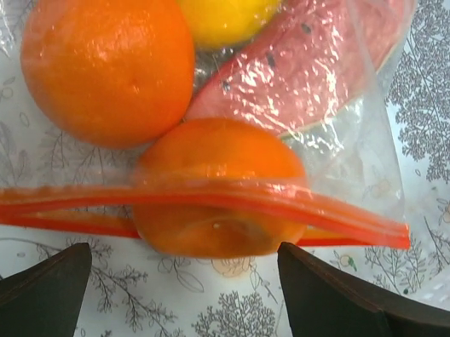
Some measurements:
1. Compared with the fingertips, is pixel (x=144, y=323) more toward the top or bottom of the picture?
bottom
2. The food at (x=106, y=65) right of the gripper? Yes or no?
no
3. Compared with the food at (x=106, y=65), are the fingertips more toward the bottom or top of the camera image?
bottom
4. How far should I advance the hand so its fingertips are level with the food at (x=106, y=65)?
0.04 metres
